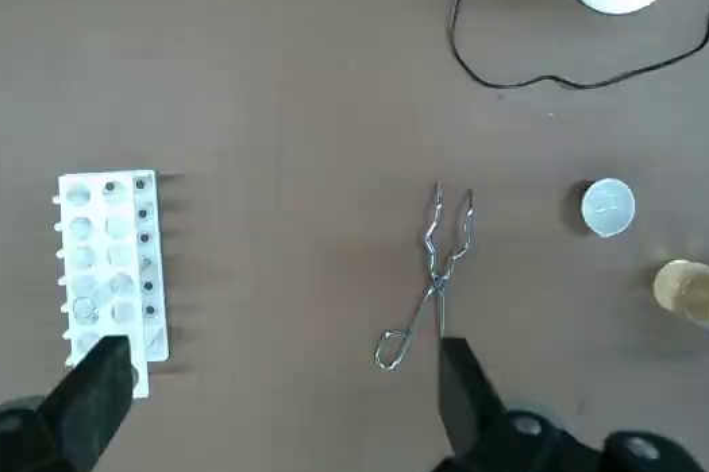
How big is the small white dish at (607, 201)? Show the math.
Physical size ≈ 6.7 cm
Edges: (595, 181), (620, 230)
Apparent size = √((620 − 595)² + (230 − 181)²) = 55 px
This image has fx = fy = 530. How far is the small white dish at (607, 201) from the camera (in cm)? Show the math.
Depth = focal length × physical size / apparent size = 530 × 6.7 / 55 = 64.6 cm
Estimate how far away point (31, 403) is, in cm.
10.7
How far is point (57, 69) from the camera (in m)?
0.581
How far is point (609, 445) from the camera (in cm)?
9.2
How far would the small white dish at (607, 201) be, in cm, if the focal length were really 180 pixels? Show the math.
Depth = focal length × physical size / apparent size = 180 × 6.7 / 55 = 21.9 cm
